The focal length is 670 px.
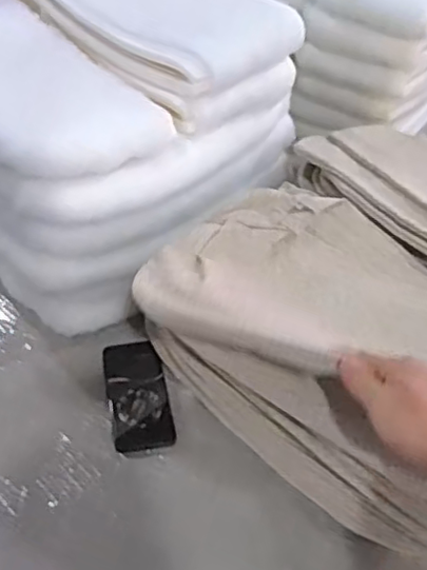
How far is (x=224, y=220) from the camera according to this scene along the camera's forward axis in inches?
33.14

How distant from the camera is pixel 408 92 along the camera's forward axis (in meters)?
1.137

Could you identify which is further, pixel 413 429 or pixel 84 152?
pixel 84 152

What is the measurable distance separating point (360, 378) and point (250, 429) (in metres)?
0.244

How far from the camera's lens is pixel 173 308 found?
705 mm

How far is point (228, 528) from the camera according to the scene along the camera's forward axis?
77.7 cm

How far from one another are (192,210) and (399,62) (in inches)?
16.69

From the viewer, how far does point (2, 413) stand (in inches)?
34.88

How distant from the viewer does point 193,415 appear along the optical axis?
0.890 m

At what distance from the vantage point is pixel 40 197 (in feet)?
2.640

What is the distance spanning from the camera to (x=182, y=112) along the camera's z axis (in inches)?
34.32

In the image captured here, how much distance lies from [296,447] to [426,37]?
655 millimetres

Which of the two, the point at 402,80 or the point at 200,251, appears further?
the point at 402,80

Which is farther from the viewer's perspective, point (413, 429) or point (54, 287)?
point (54, 287)

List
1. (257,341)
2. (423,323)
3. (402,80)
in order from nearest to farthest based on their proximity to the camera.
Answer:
1. (257,341)
2. (423,323)
3. (402,80)

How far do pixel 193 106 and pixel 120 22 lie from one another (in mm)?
233

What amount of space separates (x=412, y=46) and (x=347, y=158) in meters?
0.264

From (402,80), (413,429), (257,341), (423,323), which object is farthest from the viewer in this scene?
(402,80)

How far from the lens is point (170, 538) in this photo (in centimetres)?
76.4

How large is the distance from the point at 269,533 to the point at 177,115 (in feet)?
1.709

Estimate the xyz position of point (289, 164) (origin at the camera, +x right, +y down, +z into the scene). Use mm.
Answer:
(114, -187, 1037)

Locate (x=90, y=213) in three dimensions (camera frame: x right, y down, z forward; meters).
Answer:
(-0.158, -0.092, 0.832)

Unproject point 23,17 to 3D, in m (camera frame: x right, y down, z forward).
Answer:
(-0.299, -0.425, 0.995)
